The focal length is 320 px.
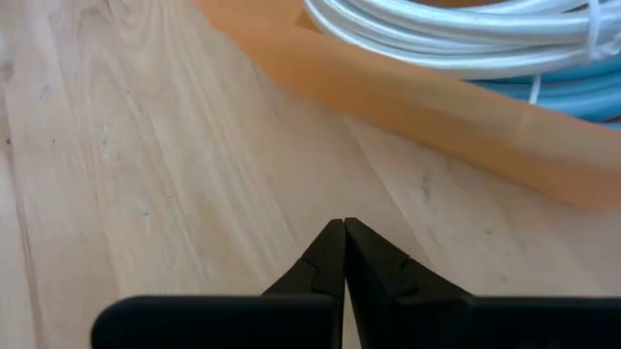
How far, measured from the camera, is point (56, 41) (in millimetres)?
202

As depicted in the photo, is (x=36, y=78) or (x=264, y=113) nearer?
(x=264, y=113)

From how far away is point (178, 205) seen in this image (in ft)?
0.502

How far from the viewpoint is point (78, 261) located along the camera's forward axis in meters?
0.157

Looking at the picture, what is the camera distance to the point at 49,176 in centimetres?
17.5

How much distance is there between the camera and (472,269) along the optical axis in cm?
12.0

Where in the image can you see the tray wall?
[437,108]

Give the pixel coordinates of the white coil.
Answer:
(456, 30)

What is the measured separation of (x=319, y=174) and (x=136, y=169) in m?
0.098

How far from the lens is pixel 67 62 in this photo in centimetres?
19.5

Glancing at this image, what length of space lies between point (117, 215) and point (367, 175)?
126 mm

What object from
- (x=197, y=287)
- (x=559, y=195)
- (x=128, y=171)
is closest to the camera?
(x=559, y=195)

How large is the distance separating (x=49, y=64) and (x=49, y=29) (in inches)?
1.11

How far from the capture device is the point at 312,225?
0.137 m

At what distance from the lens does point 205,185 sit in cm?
15.3

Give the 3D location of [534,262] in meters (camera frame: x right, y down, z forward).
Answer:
(0.083, 0.032, 0.116)

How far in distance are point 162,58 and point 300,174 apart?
111 mm

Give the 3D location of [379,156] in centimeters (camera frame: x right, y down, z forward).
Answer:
(3.0, -0.9, 13.9)

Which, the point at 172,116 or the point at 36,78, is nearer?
the point at 172,116
